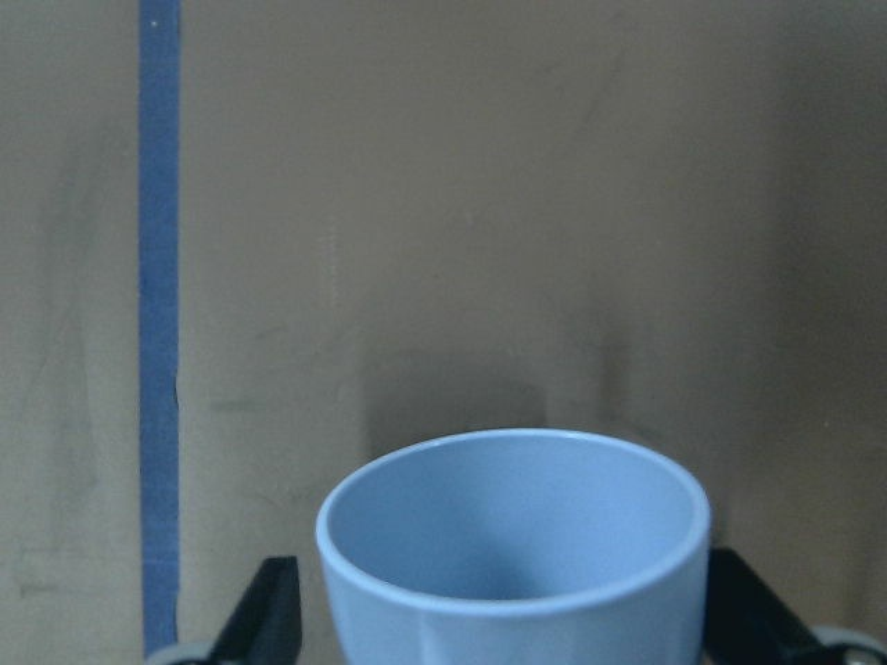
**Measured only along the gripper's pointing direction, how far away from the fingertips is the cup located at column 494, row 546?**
About 8 millimeters.

